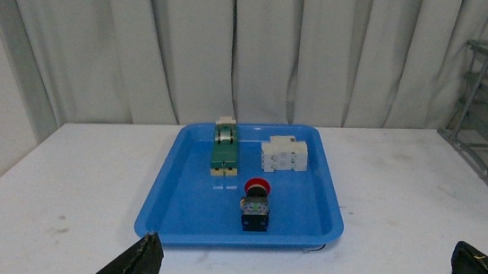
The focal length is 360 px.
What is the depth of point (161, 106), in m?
0.729
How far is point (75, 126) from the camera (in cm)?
76.5
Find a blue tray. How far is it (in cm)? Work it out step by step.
Pixel: (189, 210)
Opposite edges: (154, 183), (333, 186)
Size in pixels = sqrt((333 - 154)**2 + (186 - 183)**2) = 179 px
True size ~ 26.5 cm
Depth = focal length * true size / size in pixels = 360 * 26.5 / 179 = 53.3 cm
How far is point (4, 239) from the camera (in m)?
0.470
